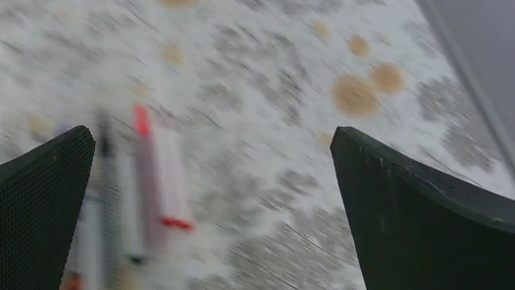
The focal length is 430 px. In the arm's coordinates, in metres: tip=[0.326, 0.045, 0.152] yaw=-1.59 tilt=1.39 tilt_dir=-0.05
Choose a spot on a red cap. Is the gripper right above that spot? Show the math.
Red cap: pixel (142, 117)
Where the gripper would land: (171, 221)
Offset right in the image ≈ -0.024 m
Offset up in the image ≈ 0.075 m
Image right, in the arm's axes = (cos(yaw), sin(yaw)) = (cos(-1.59), sin(-1.59)) = (-0.019, -1.000)
Image up, in the arm's axes = (-sin(yaw), cos(yaw)) = (1.000, -0.019)
Move = offset right × image right + offset up × image up = -0.024 × (-0.019, -1.000) + 0.075 × (1.000, -0.019) = (0.075, 0.023) m
Target = tip + move = (0.326, 0.045) + (0.075, 0.023) = (0.401, 0.068) m
Length of the move = √(0.075² + 0.023²) = 0.078 m
Lined up (within 0.02 m)? 0.078 ≥ 0.02, so no
